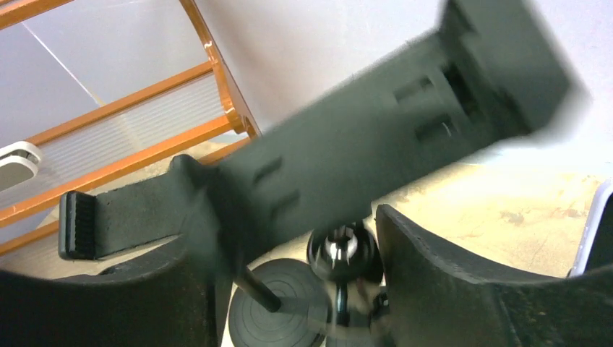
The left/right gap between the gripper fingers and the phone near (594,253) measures 15.9 cm right.
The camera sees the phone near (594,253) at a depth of 17.3 cm.
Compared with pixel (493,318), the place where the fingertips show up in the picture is higher.
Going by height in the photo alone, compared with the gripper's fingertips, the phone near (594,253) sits lower.
